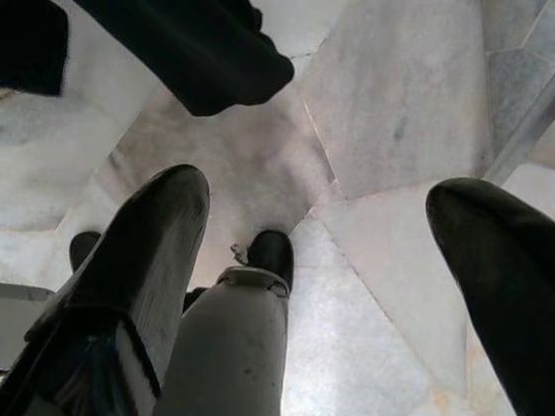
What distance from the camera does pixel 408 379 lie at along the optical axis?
0.632 m

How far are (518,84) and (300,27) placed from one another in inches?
13.36

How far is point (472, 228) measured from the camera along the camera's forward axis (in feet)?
0.274

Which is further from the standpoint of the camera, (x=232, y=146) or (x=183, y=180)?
(x=232, y=146)

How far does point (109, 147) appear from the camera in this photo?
640mm

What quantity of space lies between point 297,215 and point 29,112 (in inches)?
18.33

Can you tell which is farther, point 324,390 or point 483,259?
point 324,390

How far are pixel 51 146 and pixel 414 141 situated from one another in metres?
0.575

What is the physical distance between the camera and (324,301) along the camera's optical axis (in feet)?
2.079

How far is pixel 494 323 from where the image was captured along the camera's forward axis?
7.8cm

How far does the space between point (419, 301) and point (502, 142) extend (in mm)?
272

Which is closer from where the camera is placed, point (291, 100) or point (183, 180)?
point (183, 180)

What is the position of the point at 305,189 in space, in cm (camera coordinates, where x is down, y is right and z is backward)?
(-3.0, 4.4, -62.9)

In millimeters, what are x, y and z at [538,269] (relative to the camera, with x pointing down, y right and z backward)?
(10, 42, -66)

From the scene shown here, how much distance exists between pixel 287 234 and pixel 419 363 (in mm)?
283

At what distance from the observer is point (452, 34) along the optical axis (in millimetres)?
613

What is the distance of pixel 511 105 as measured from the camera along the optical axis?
61.2 cm

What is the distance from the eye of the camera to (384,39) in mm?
617

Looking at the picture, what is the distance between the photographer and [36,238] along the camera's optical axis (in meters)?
0.653

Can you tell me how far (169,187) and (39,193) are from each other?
67.2 centimetres

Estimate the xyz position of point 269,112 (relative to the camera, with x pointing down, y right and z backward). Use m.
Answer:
(-0.149, -0.013, -0.627)
